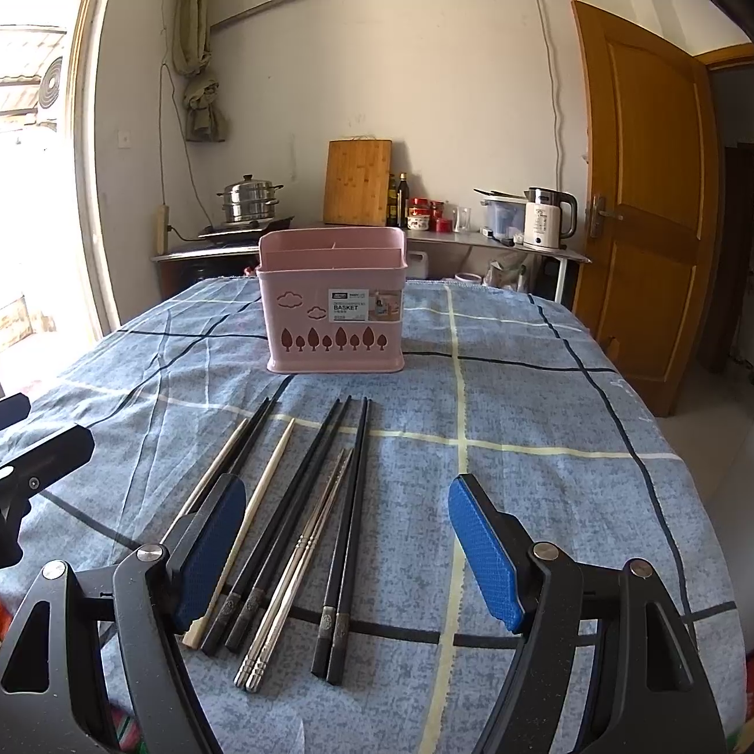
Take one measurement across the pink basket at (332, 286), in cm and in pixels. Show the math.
Physical span ~ 13.5 cm
Edge pixels: (262, 300), (401, 299)
Span in the image = sqrt((401 - 262)**2 + (300 - 299)**2) = 139 px
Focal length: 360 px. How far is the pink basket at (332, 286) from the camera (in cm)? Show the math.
Distance from the camera = focal length * physical span / span in the image = 360 * 13.5 / 139 = 35.0 cm
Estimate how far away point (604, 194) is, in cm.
95.0
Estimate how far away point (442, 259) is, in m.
1.561
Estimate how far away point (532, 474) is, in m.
0.226
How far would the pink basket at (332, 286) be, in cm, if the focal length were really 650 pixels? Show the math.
Distance from the camera = focal length * physical span / span in the image = 650 * 13.5 / 139 = 63.1 cm
